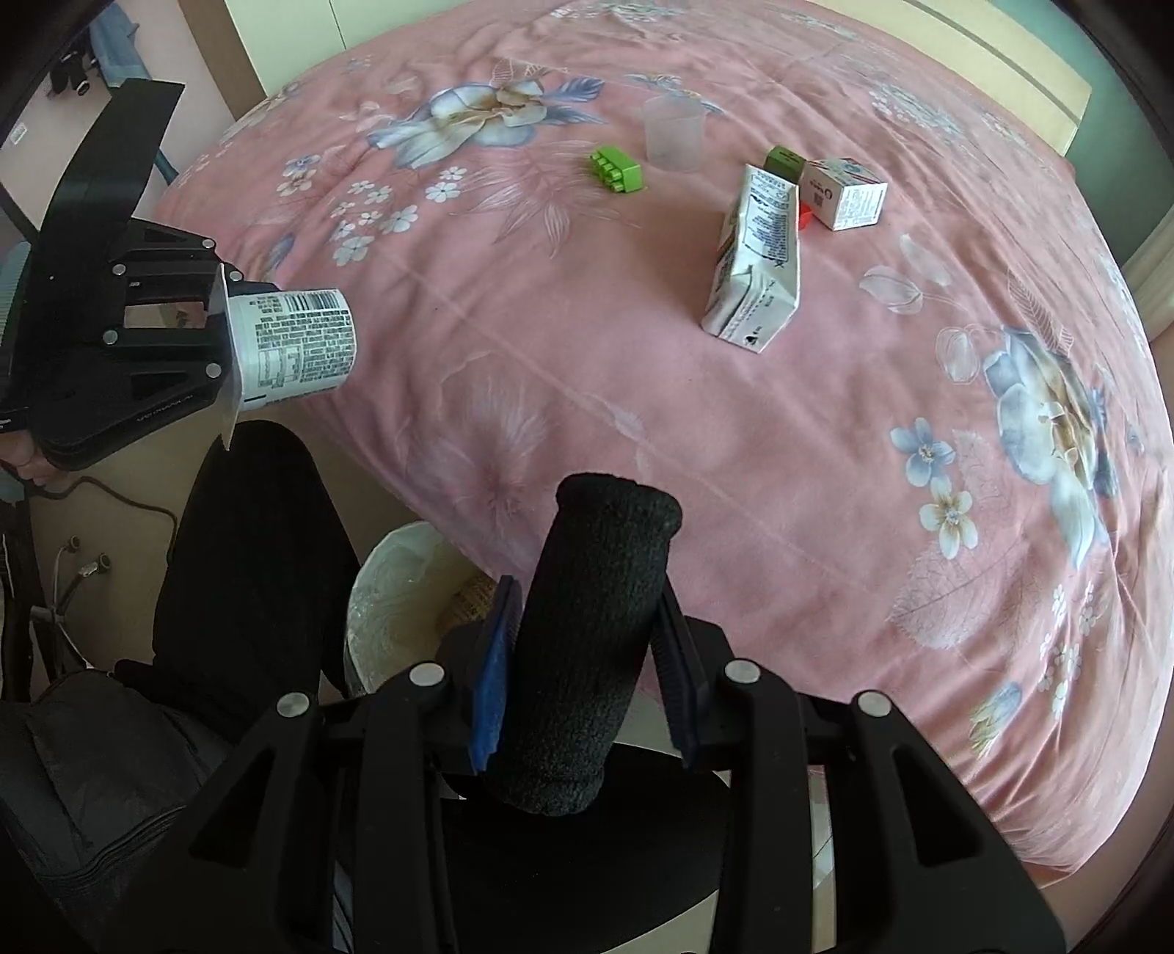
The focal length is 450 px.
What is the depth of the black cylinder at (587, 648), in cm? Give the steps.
Actual span ≈ 2.8 cm
Edges: (518, 630), (641, 663)
Apparent span = sqrt((641 - 518)^2 + (663 - 630)^2) = 127 px
Distance from the camera = focal length * actual span / apparent span = 450 * 2.8 / 127 = 9.9 cm
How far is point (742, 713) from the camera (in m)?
0.067
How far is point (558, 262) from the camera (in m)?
0.242
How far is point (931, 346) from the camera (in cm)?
22.3
